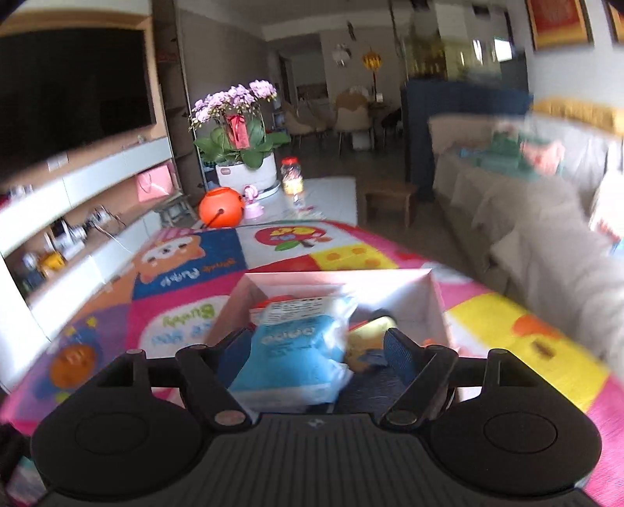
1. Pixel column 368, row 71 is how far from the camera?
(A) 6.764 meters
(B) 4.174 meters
(B) 4.174 meters
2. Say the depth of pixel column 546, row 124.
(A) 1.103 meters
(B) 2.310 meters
(A) 1.103 meters
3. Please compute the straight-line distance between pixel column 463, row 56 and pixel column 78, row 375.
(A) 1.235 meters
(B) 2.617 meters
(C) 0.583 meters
(B) 2.617 meters
